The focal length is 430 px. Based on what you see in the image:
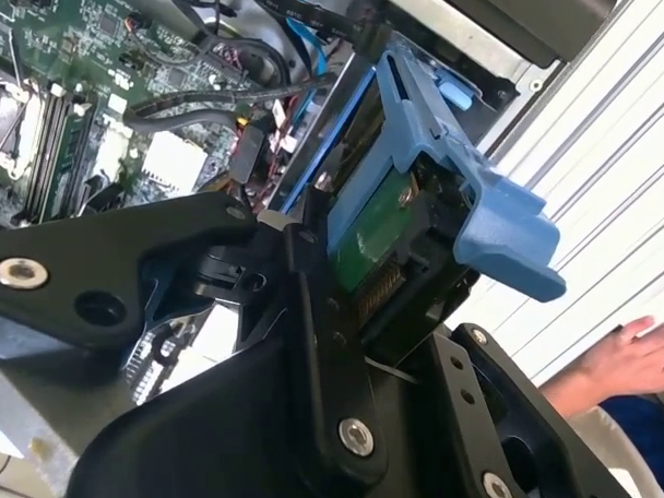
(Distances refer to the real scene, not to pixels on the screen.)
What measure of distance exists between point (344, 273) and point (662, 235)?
0.396 metres

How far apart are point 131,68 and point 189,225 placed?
29.8cm

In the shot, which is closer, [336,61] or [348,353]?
[348,353]

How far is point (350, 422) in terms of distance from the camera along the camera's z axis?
6.8 centimetres

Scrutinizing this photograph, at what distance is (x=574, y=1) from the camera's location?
0.159 meters

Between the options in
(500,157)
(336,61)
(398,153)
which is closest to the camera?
(398,153)

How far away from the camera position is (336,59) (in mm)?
229

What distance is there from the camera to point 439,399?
0.087 m

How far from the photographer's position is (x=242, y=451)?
6.3cm

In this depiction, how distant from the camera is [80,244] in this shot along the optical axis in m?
0.075

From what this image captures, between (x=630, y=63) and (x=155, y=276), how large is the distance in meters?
0.370

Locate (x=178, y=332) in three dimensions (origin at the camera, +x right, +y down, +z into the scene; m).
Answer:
(-0.151, 0.082, 0.423)

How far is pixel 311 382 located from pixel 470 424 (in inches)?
1.27

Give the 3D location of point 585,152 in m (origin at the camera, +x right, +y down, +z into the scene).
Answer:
(0.207, -0.079, 0.352)

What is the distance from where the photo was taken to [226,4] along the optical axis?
30.9cm

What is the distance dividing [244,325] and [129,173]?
323 millimetres

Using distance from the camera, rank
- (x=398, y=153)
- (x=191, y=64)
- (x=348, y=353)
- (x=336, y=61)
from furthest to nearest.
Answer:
(x=191, y=64)
(x=336, y=61)
(x=398, y=153)
(x=348, y=353)

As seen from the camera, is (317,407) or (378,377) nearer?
(317,407)

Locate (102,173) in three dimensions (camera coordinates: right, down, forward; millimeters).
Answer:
(-204, -67, 378)

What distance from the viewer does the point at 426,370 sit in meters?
0.097

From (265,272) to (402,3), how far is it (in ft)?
0.403

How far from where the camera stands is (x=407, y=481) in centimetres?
7.3

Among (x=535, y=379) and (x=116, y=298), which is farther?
(x=535, y=379)
